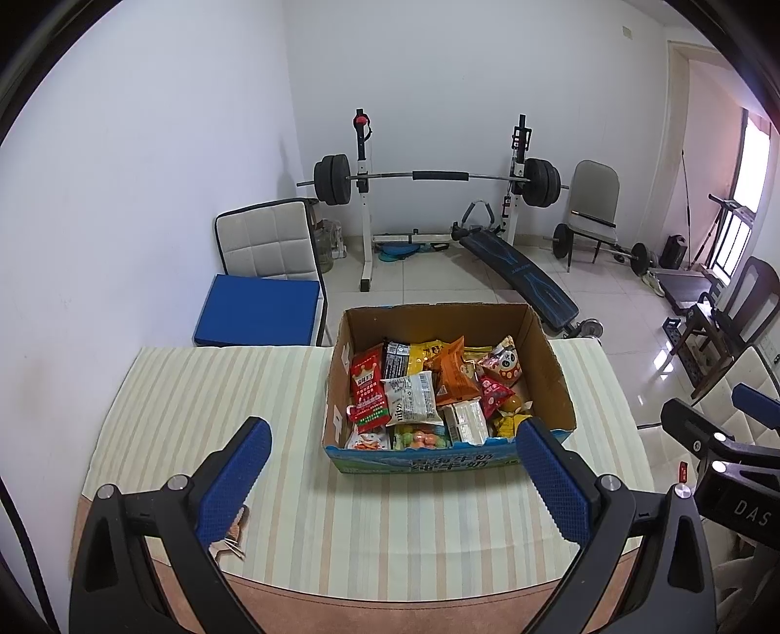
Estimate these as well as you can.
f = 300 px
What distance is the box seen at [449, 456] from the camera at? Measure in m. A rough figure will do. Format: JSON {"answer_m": 0.35}
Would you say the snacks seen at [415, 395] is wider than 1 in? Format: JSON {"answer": true}
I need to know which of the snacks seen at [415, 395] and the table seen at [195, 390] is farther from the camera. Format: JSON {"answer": "table"}
